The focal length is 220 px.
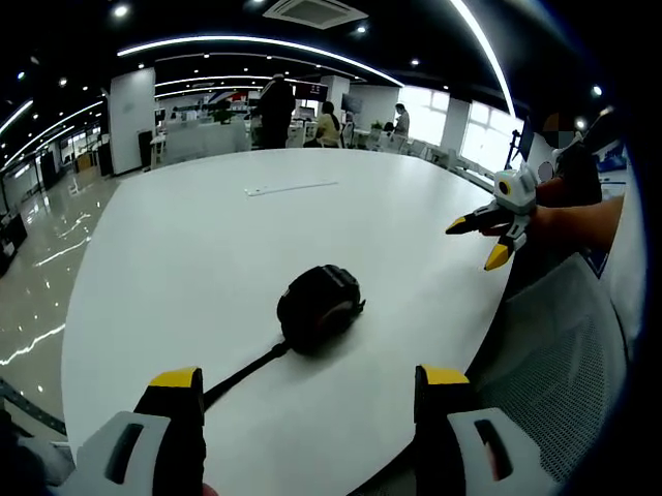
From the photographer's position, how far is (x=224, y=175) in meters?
0.65

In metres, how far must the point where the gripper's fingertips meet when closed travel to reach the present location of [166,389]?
0.09

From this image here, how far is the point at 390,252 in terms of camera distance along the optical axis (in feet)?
1.31

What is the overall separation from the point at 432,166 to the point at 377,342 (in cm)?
169.8

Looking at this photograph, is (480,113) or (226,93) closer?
(480,113)

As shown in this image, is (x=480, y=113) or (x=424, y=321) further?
(x=480, y=113)

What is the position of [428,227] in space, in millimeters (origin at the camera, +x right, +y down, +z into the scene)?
(282, -86, 515)

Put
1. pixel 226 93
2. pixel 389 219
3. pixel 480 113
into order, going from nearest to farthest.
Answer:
pixel 389 219, pixel 480 113, pixel 226 93

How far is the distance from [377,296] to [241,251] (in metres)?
0.23

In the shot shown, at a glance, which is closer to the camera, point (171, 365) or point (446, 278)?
point (171, 365)

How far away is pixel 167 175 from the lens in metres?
0.65

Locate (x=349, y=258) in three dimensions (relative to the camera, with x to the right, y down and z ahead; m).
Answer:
(0.049, -0.003, 0.368)

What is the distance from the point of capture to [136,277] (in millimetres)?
261

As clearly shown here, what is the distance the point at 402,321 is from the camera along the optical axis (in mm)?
273

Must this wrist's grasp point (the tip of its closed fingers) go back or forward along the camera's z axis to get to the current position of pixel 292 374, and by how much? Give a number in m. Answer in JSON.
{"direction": "forward", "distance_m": 0.087}

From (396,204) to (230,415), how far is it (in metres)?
0.64

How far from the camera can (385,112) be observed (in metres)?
5.34

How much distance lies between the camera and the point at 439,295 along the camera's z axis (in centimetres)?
32.1

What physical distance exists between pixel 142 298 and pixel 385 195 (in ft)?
2.22

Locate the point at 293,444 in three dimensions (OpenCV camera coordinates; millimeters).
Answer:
(-24, 165, 144)

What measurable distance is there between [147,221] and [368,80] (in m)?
7.46

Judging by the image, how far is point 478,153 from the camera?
3730mm

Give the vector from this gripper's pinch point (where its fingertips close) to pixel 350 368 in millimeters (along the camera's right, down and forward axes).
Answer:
(29, 58, 100)

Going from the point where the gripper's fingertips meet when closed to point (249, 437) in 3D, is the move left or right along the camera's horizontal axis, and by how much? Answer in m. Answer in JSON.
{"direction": "left", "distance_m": 0.067}

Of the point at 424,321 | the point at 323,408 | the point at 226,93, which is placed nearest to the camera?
the point at 323,408

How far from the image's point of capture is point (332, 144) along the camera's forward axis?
3278mm

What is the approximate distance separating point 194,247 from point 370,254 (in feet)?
1.02
